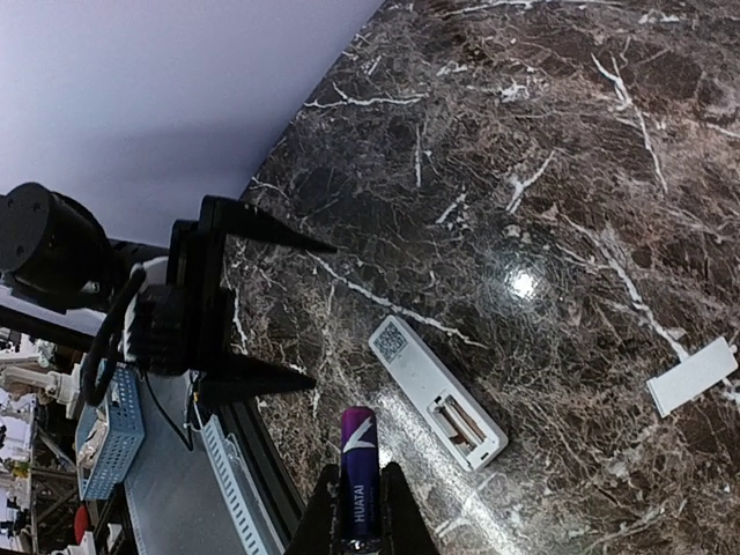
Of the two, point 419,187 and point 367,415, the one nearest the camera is point 367,415.
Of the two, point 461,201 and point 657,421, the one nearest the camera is point 657,421.
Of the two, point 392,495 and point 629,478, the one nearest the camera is point 392,495.
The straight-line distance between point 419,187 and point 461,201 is 5.9 centimeters.
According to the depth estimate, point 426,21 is 50.0 centimeters from the camera.
